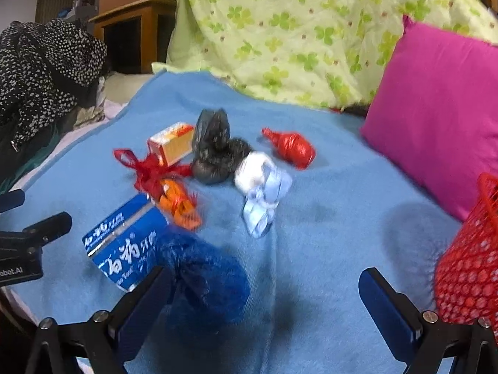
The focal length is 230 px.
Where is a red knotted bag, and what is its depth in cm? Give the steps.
Position in the image: (293, 147)
Opposite edges: (279, 157), (296, 132)
Span in pixels = √((296 - 279)² + (157 - 132)²) = 30 px
Actual span ≈ 5.5 cm
Depth = focal length · actual span / span in pixels = 230 · 5.5 / 30 = 42.2 cm
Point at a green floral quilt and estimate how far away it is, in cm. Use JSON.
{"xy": [296, 14], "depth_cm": 73.6}
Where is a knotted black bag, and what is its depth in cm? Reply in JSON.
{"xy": [215, 155], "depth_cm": 30.3}
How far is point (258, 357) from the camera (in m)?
0.169
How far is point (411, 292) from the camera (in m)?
0.226
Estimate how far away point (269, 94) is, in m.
0.794
